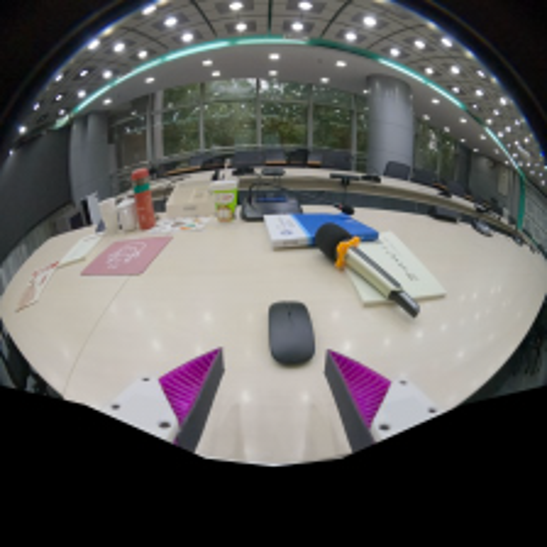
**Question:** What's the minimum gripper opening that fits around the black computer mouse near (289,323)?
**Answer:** Roughly 5 cm.

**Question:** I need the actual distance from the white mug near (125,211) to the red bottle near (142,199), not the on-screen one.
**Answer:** Looks like 9 cm.

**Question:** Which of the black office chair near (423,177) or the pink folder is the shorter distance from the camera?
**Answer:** That's the pink folder.

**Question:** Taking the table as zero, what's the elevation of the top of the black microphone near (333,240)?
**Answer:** Its top is 7 cm up.

